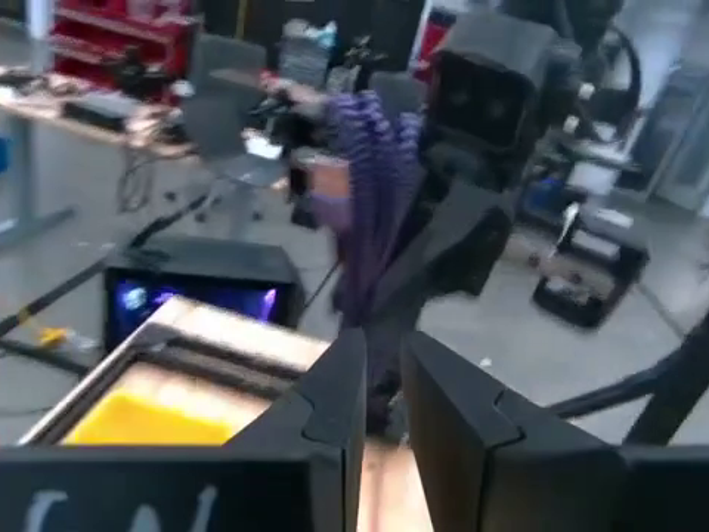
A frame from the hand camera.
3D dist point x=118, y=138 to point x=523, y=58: 2.0 metres.
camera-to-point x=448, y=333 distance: 2.7 metres.
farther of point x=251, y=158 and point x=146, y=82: Point x=146, y=82.
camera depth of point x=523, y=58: 0.2 metres.
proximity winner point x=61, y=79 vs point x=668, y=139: Point x=61, y=79.
